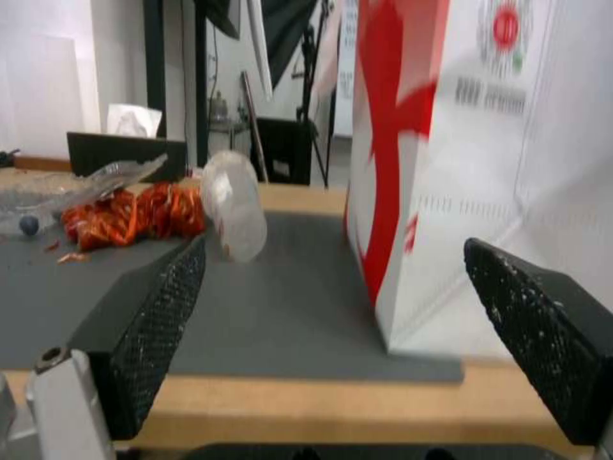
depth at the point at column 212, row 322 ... 27.7 centimetres.
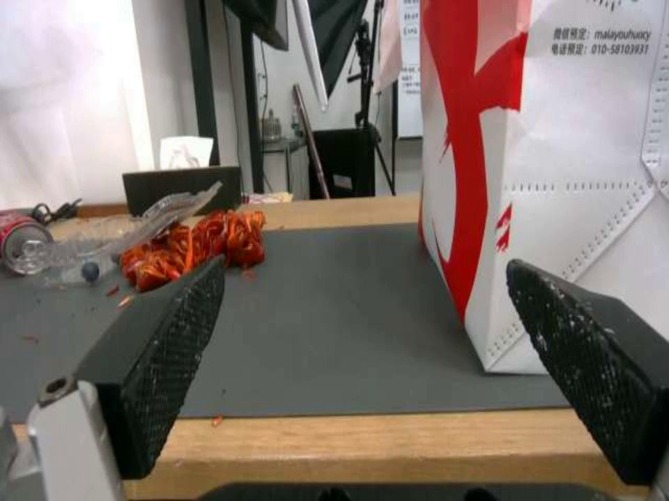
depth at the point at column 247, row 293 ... 37.5 centimetres.
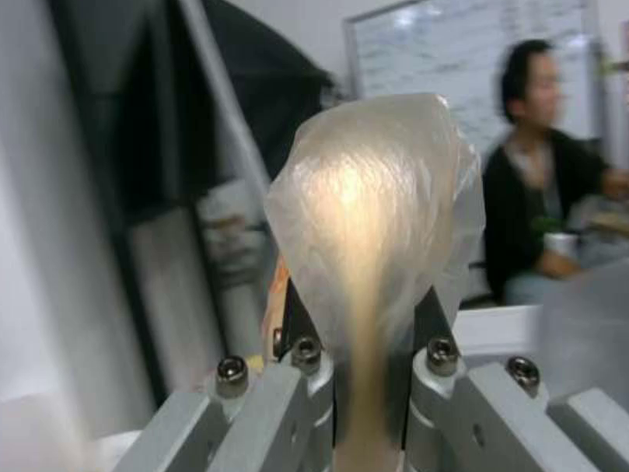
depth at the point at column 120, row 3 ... 78.7 centimetres.
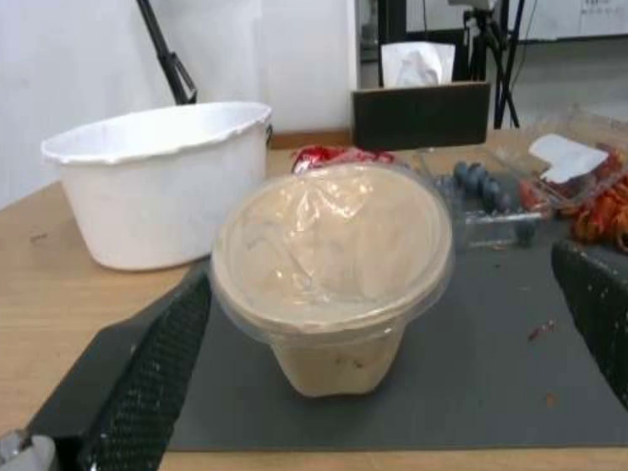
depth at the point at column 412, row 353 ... 26.1 centimetres.
